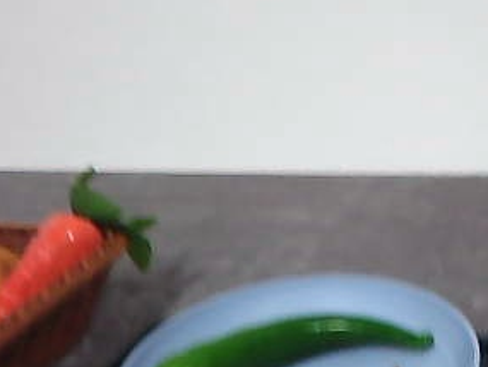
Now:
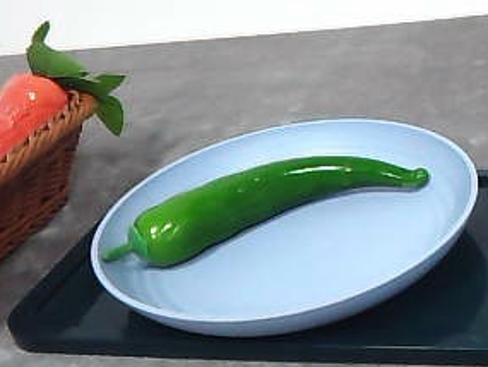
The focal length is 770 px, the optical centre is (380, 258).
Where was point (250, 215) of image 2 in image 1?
[264, 364]
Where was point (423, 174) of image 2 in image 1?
[428, 338]
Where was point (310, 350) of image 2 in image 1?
out of view
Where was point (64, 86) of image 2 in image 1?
[100, 225]
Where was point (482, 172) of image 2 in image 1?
[483, 339]
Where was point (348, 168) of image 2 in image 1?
[358, 328]
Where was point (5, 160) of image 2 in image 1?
[41, 298]
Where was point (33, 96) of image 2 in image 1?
[71, 235]
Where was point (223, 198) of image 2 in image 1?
[240, 347]
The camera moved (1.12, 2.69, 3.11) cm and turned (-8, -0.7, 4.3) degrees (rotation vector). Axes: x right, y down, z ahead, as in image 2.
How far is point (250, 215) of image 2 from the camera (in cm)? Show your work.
Same point in image 1: (264, 364)
Lens distortion: small
With the camera's turn undone = (264, 364) rotated by (8, 0.7, -4.3) degrees = (279, 264)
Shift in y = 264 − 215 = 49 px
Pixels from centre = 264 − 258 = 6 px
Depth = (focal length × move down − pixels from centre × move ahead) / shift = (770 × 2.69 − 6 × 3.11) / 49 = (2071.3 − 18.66) / 49 = 2052.64 / 49 = 41.9 cm
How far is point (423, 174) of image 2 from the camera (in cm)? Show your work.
Same point in image 1: (428, 338)
Lens distortion: small
With the camera's turn undone = (428, 338) rotated by (8, 0.7, -4.3) degrees = (439, 226)
Shift in y = 226 − 174 = 52 px
Pixels from centre = 226 − 258 = -32 px
Depth = (focal length × move down − pixels from centre × move ahead) / shift = (770 × 2.69 − (-32) × 3.11) / 52 = (2071.3 − (-99.52)) / 52 = 2170.82 / 52 = 41.7 cm
